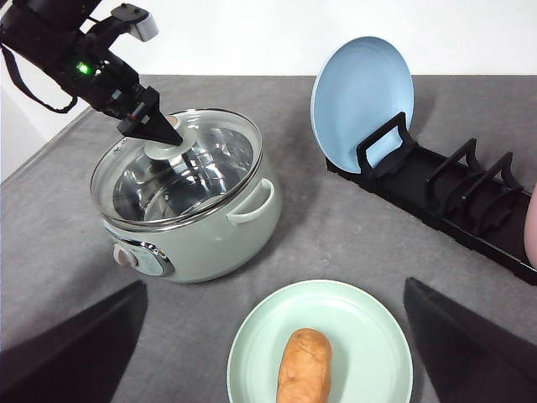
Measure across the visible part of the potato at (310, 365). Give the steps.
True span ≈ 5.0 cm
Opposite edges: (280, 364), (329, 367)
Apparent span = √((329 − 280)² + (367 − 364)²) = 49 px
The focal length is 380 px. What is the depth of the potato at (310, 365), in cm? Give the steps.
Depth = focal length × true span / apparent span = 380 × 5.0 / 49 = 38.8 cm
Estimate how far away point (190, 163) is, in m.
0.614
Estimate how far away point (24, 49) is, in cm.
36.5
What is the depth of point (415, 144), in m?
0.613
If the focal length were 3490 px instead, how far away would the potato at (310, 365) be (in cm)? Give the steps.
Depth = focal length × true span / apparent span = 3490 × 5.0 / 49 = 356.1 cm
